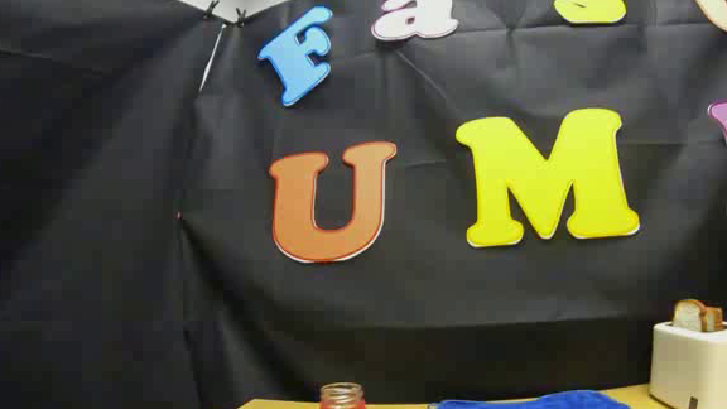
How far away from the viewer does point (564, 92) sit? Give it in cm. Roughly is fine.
74 cm
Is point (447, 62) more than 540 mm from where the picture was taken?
yes
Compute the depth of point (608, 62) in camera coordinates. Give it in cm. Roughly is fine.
73 cm
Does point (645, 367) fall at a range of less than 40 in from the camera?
yes
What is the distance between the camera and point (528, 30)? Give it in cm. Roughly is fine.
83 cm
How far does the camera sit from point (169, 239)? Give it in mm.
889 mm
